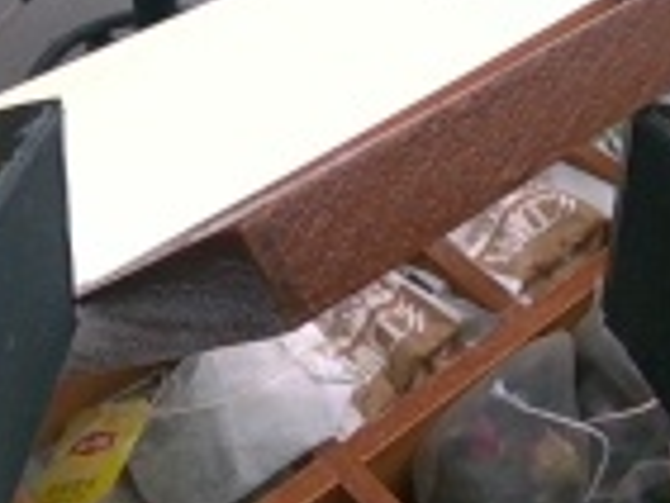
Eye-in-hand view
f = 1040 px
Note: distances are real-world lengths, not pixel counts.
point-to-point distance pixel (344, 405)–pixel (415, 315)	38 millimetres.
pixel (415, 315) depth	275 millimetres.
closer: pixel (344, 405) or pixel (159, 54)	Pixel (344, 405).
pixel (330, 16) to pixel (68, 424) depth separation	210 millimetres.
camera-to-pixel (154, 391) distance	249 millimetres.
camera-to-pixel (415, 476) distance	250 millimetres.
